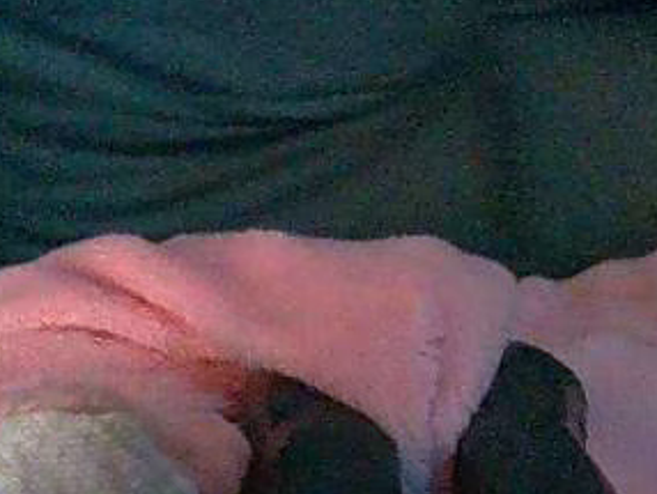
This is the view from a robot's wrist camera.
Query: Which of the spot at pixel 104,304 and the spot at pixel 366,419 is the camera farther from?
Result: spot at pixel 104,304
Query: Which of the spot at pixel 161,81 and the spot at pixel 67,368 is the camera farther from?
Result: spot at pixel 161,81
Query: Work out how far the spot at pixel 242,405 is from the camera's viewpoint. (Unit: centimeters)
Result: 8.6
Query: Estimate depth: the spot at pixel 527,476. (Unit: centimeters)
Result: 6.9
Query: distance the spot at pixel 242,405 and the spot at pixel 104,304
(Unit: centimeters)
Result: 2.5
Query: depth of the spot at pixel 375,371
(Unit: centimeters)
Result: 8.3
